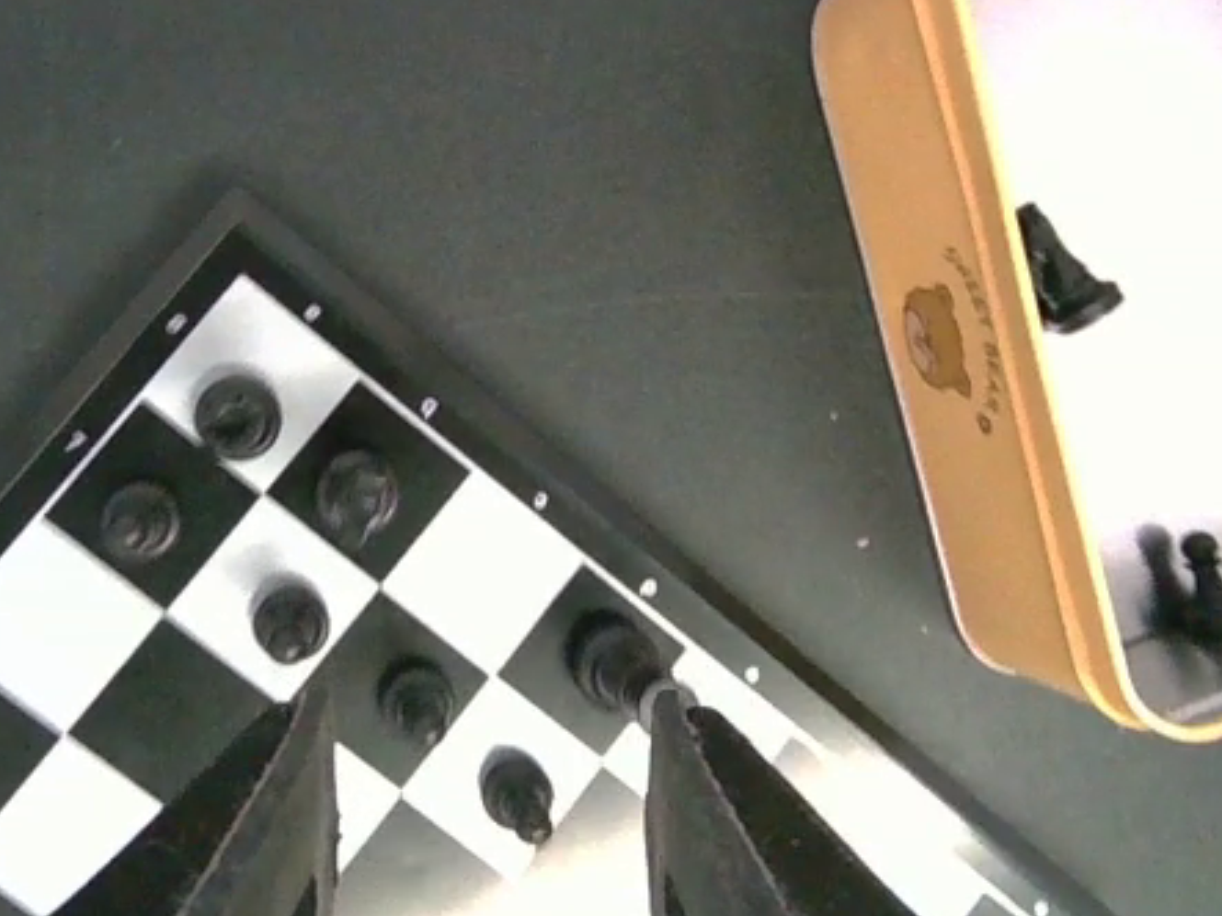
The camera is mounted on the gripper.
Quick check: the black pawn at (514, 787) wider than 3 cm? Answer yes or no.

No.

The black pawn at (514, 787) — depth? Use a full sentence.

The estimated depth of the black pawn at (514, 787) from the camera is 23 cm.

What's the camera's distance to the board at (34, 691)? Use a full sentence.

The depth of the board at (34, 691) is 22 cm.

